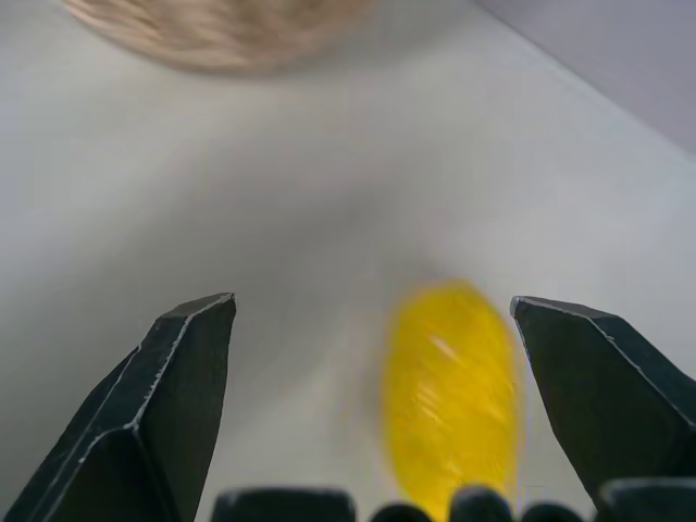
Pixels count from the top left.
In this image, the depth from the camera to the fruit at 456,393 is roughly 12cm.
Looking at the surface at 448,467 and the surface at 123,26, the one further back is the surface at 123,26.
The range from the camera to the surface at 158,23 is 18cm.
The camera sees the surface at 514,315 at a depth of 10cm.
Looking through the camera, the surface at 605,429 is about 7cm away.
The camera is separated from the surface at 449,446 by 12cm.
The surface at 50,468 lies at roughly 5cm from the camera.
